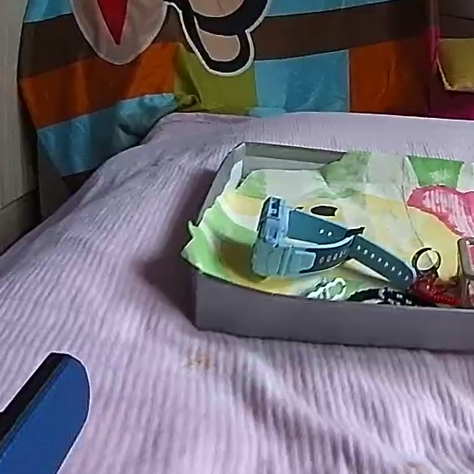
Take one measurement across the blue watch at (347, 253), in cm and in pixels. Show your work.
True size ≈ 10.5 cm
Opposite edges: (257, 234), (411, 268)
Size in the image = √((411 − 257)² + (268 − 234)²) = 158 px
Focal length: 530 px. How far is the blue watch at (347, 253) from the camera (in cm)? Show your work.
Distance from the camera = focal length × true size ÷ size in the image = 530 × 10.5 ÷ 158 = 35.2 cm
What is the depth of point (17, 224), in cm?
143.5
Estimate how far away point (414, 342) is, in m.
0.287
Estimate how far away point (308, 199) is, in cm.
46.7
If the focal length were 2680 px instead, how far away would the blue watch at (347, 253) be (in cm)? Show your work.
Distance from the camera = focal length × true size ÷ size in the image = 2680 × 10.5 ÷ 158 = 178.1 cm
